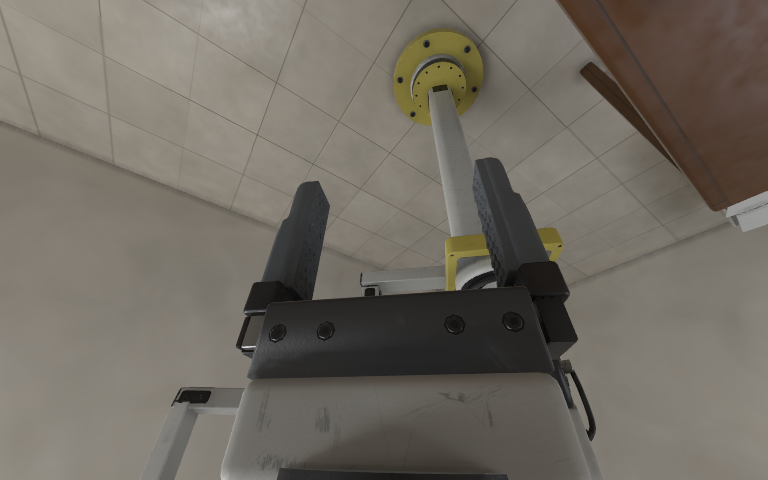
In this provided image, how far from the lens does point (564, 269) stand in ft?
7.51

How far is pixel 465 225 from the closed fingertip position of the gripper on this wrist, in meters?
0.54

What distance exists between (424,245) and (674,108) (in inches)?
63.01

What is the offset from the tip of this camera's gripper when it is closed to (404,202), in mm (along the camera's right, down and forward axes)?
(122, -208, 1595)

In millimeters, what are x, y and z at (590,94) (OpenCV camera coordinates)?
(894, -630, 1199)

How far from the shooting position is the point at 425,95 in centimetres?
110.8

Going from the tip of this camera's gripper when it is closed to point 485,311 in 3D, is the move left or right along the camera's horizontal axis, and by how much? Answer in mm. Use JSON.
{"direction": "right", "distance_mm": 18}

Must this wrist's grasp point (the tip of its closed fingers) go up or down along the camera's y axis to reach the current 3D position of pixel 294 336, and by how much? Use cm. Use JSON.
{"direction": "down", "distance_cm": 5.0}

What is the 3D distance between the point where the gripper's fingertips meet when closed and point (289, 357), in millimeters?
86

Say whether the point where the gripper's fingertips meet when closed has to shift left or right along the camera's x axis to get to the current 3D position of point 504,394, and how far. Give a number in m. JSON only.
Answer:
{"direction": "right", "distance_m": 0.018}

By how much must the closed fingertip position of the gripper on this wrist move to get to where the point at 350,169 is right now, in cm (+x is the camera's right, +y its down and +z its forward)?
(-19.1, -36.5, 140.5)

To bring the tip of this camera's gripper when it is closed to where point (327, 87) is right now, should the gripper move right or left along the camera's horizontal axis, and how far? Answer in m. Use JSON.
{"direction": "left", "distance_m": 0.249}

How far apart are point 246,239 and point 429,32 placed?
4.883 feet

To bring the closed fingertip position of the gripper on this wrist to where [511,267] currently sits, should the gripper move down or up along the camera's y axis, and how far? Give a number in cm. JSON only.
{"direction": "down", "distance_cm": 3.4}

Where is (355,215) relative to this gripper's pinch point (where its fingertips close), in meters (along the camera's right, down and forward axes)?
(-0.193, -0.136, 1.695)

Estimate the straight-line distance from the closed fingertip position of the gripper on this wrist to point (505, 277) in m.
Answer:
0.06

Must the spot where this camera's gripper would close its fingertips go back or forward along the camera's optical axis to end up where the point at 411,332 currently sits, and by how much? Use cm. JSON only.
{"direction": "back", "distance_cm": 6.2}

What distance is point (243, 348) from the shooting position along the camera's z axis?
8.0 centimetres

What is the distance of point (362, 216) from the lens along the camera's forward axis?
1829 millimetres

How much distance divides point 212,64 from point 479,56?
3.502 feet
